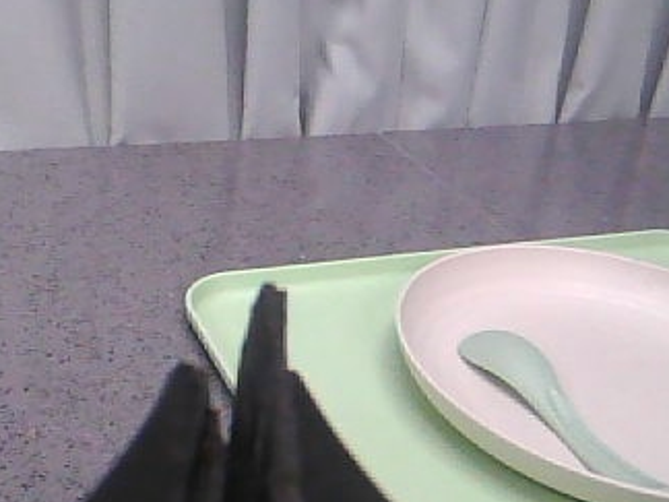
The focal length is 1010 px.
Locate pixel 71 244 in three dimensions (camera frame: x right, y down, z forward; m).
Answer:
(-0.163, -0.004, 0.617)

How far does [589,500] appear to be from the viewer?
0.444 meters

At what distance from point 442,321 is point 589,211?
0.250 meters

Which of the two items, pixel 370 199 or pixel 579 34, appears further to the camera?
pixel 579 34

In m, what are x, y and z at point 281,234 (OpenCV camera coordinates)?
(-0.035, -0.011, 0.667)

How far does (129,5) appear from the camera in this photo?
71.4 cm

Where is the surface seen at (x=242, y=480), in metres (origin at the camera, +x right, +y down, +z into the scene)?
(-0.010, 0.024, 0.108)

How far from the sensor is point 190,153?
77.5cm

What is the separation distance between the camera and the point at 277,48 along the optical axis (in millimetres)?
787

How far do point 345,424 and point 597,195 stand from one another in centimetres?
38.7

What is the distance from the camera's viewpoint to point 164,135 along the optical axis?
2.566 feet

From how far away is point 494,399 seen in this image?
0.512 meters

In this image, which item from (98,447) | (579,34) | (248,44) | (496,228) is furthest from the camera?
(579,34)

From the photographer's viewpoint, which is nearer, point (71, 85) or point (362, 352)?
point (362, 352)

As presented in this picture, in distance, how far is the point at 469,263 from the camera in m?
0.600

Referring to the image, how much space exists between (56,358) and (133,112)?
0.301m

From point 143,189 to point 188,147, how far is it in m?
0.088

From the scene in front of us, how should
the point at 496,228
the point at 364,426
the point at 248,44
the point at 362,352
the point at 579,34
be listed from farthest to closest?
the point at 579,34, the point at 248,44, the point at 496,228, the point at 362,352, the point at 364,426

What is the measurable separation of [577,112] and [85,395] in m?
0.615

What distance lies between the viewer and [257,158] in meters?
0.783

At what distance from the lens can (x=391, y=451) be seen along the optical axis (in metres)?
0.474

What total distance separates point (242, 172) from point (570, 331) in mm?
280

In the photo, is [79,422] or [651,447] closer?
[79,422]
